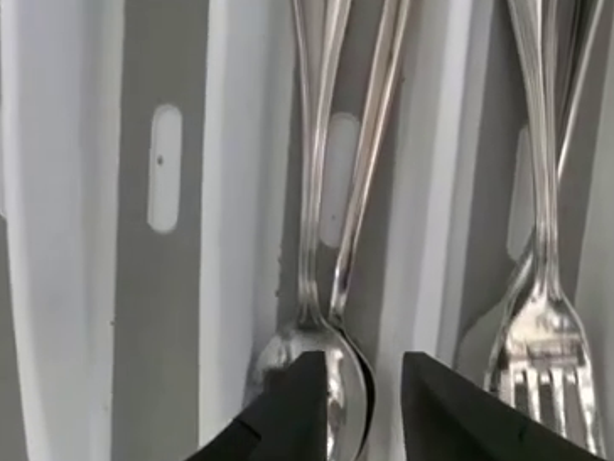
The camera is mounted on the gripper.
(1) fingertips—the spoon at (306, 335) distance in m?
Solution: Approximately 0.065 meters.
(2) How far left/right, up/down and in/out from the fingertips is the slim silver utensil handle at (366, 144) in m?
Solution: Right by 0.006 meters / up by 0.038 meters / forward by 0.078 meters.
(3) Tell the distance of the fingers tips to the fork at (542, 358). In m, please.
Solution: Approximately 0.069 meters.
